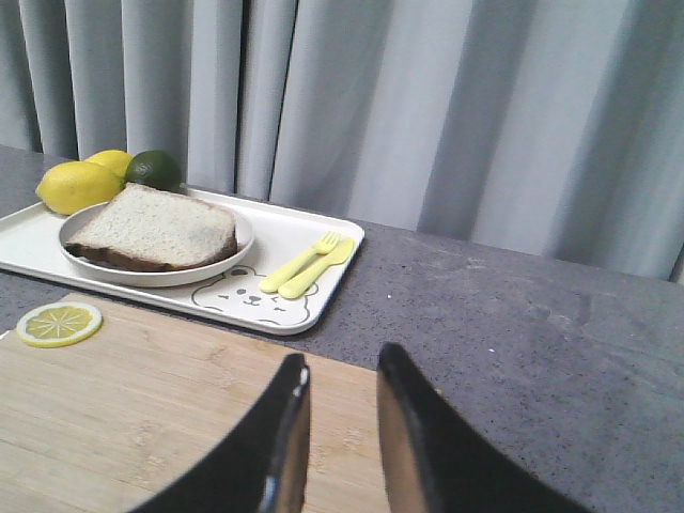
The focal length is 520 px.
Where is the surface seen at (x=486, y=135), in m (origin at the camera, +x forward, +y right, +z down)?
(0.701, 0.196, -0.145)

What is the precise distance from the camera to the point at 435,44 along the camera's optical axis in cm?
64.4

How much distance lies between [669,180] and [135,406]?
62.5 cm

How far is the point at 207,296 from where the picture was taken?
0.50 metres

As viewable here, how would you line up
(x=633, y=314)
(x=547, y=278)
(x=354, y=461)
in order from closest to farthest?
(x=354, y=461) → (x=633, y=314) → (x=547, y=278)

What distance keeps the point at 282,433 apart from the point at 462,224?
70.5 cm

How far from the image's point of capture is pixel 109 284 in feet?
1.63

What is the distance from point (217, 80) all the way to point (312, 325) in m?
0.39

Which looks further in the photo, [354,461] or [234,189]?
[234,189]

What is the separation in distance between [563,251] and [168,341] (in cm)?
52.6

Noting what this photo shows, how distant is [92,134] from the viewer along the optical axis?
0.82m

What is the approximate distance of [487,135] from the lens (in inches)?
27.59

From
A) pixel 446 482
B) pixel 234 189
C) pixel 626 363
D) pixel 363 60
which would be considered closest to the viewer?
pixel 446 482

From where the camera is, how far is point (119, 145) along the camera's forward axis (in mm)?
835

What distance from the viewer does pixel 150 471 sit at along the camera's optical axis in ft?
1.00

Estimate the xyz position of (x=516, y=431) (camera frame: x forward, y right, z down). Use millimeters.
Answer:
(390, 131, 138)

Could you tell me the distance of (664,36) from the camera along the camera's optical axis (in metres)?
0.60

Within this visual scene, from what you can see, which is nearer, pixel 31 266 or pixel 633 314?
pixel 31 266

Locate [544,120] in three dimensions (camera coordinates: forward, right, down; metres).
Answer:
(0.663, 0.257, -0.155)

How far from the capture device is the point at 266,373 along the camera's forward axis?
392mm

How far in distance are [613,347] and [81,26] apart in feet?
2.56

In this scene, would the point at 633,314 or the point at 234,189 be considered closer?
the point at 633,314

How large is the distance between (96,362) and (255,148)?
41.7 cm
